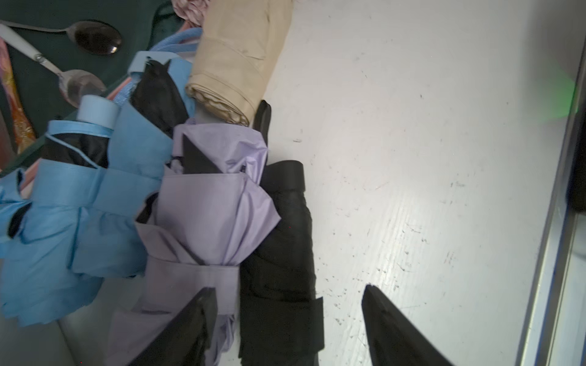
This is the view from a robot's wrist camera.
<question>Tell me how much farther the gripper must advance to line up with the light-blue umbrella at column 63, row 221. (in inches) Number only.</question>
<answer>2.5</answer>
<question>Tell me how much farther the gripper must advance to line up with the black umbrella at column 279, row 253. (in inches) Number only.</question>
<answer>1.7</answer>
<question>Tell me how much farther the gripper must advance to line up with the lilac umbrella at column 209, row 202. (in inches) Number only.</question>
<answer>2.2</answer>
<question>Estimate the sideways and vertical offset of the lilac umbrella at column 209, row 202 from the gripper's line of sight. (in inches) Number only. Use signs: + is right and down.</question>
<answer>-2.1, -0.5</answer>
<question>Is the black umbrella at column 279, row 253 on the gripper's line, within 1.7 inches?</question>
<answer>yes</answer>
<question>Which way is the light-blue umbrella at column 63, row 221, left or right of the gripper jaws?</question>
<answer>left</answer>
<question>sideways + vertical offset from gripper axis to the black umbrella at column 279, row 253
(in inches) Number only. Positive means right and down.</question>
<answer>-0.3, 0.8</answer>
